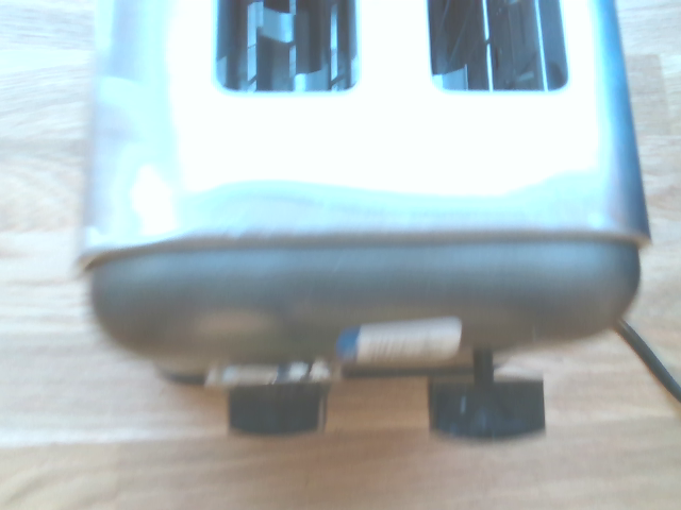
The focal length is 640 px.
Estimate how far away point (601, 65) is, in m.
0.174
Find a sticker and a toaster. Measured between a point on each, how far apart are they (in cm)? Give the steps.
Sticker: at (409, 341), depth ≈ 16.3 cm
Toaster: at (362, 292), depth ≈ 15.7 cm
Offset in the image plane ≈ 1.8 cm
Depth offset = 16.3 − 15.7 = 0.6 cm
Straight-line distance = √(offset in the image plane² + depth offset²) = √(1.8² + 0.6²) = 1.9 cm
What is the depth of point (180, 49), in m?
0.163
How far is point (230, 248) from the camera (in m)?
0.154
